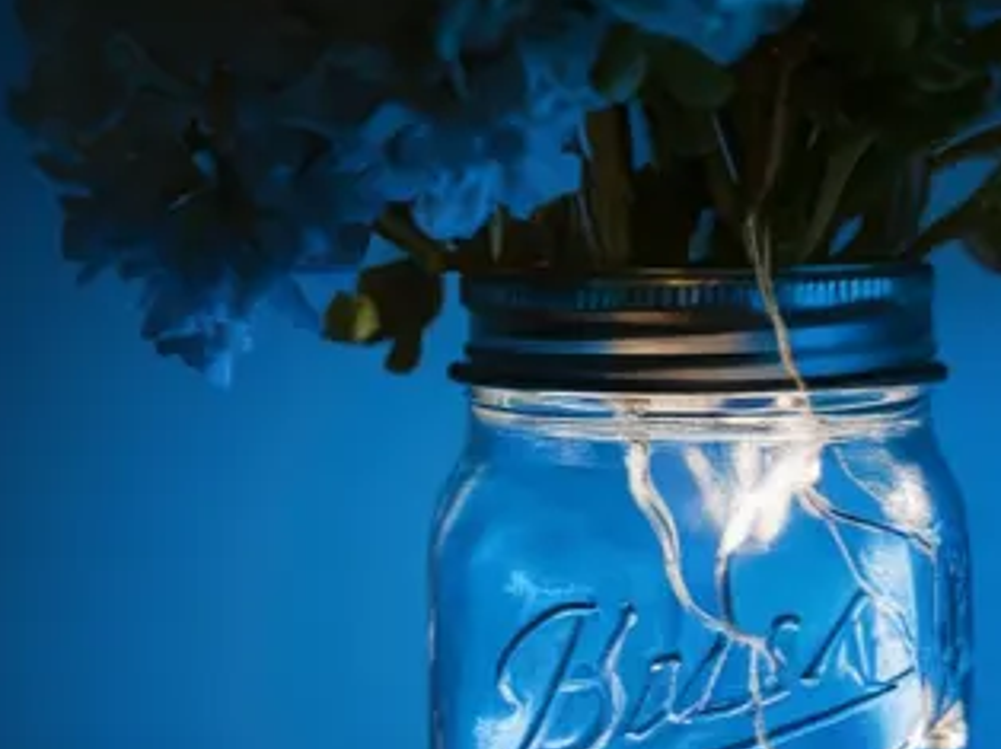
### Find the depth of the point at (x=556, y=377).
652 millimeters

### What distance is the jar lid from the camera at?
645 millimeters

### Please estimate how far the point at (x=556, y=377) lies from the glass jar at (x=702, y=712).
57 millimeters

